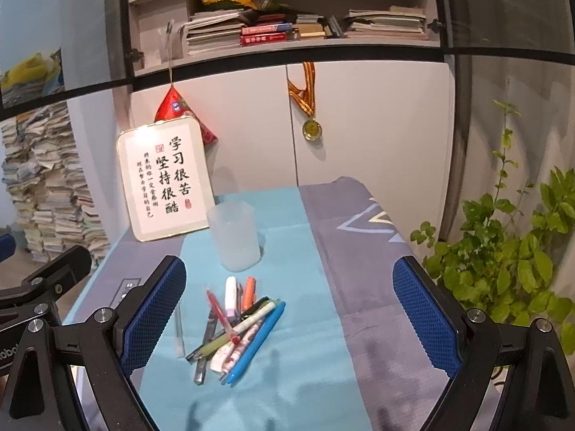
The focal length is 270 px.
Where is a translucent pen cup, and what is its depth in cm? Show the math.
Position in the image: (241, 239)
Opposite edges: (226, 201), (245, 269)
Size in pixels = √((245 − 226)² + (269 − 201)²) = 71 px
True size ≈ 11.5 cm
Depth = focal length × true size ÷ size in pixels = 270 × 11.5 ÷ 71 = 43.7 cm
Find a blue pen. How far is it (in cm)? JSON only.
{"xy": [270, 321], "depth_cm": 31.3}
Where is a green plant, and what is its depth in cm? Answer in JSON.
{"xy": [497, 271], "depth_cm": 47.3}
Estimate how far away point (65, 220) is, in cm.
100.1
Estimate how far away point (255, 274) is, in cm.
41.6
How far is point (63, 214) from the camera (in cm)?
98.8
